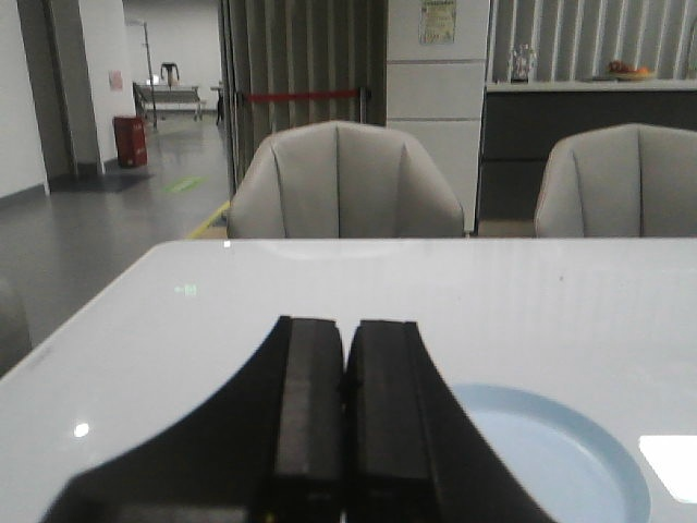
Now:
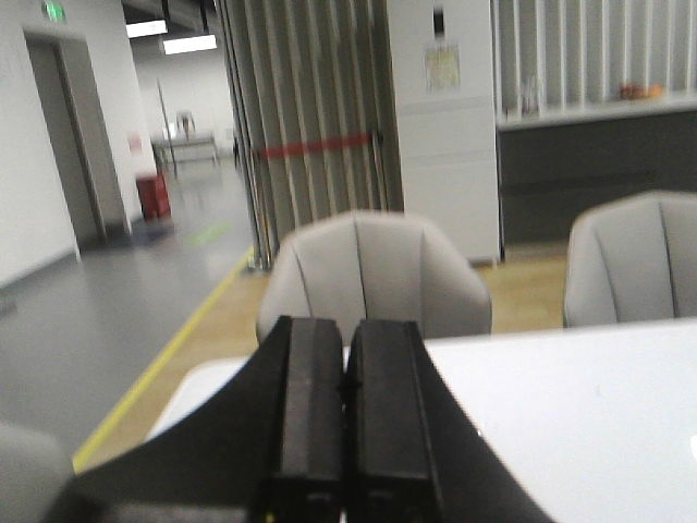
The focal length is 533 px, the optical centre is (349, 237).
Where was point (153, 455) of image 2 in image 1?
on the gripper
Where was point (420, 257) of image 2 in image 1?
[399, 169]
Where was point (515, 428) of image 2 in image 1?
[478, 296]
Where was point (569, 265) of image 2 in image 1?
[543, 186]
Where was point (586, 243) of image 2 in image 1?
[563, 163]
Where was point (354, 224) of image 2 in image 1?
[336, 129]
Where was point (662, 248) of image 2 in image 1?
[636, 177]
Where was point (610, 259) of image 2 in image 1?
[585, 182]
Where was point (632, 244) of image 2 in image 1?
[607, 169]
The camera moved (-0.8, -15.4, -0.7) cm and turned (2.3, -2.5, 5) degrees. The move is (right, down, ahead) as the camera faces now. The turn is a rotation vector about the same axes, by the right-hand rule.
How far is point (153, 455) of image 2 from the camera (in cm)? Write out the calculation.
Match in image 1: it moves with the camera, so can't triangulate
Estimated depth ≈ 6.8 cm
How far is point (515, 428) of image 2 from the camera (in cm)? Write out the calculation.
Match in image 1: (478, 296)
Lens distortion: small
Without the rotation = (478, 296) rotated by (-2.3, 2.5, -5) degrees = (509, 306)
Parallax in y = 306 − 428 = -122 px
Pixels from centre = 306 − 237 = 69 px
Depth = (focal length × move down − pixels from centre × move ahead) / parallax = (533 × (-15.4) − 69 × (-0.7)) / (-122) = (-8208.2 − (-48.3)) / (-122) = -8159.9 / (-122) = 66.9 cm
